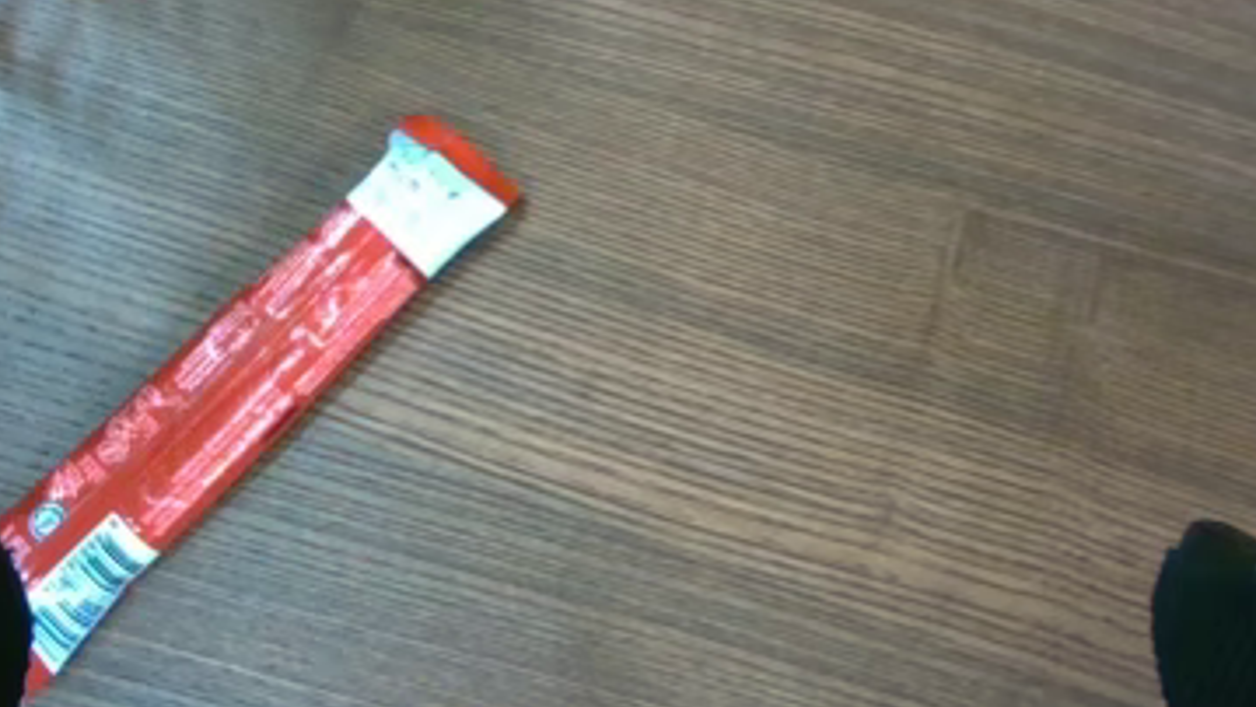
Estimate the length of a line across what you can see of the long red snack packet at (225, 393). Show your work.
True size: about 2.9 cm
Edges: (181, 350), (274, 440)
Apparent size = sqrt((274 - 181)^2 + (440 - 350)^2) = 129 px
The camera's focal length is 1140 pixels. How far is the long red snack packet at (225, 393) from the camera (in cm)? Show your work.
Depth = focal length * true size / apparent size = 1140 * 2.9 / 129 = 25.6 cm
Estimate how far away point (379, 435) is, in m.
0.26
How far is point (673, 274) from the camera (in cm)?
27.8
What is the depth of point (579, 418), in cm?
26.7
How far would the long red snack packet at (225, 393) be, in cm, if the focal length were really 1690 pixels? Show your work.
Depth = focal length * true size / apparent size = 1690 * 2.9 / 129 = 38.0 cm
